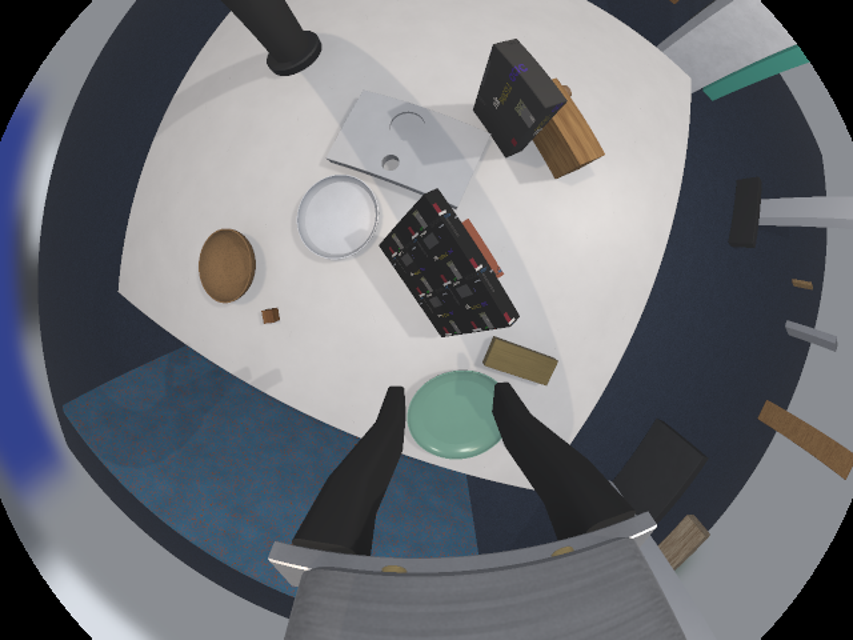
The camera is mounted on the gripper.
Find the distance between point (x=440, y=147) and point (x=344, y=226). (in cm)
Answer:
15.5
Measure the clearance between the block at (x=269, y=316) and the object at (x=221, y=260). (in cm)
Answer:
3.4
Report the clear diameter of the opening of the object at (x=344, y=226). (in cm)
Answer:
10.6
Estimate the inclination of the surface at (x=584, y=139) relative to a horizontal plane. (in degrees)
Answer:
0
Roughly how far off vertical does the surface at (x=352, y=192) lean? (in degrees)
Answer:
89
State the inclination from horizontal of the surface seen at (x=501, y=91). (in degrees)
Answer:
90
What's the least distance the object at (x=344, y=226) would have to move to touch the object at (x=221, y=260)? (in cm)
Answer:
6.9
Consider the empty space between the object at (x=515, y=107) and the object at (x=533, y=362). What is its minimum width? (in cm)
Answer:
23.6
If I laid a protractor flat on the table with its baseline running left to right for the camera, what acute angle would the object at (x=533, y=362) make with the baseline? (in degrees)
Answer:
20
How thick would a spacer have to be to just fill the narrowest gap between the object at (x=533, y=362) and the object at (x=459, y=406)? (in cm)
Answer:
1.0
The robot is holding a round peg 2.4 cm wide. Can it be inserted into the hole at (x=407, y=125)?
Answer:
Yes
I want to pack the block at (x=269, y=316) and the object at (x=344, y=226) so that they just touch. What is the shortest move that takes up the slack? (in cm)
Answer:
9.8
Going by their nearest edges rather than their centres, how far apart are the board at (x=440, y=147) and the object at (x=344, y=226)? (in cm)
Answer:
1.2
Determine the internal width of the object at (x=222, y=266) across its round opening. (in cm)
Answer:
9.9
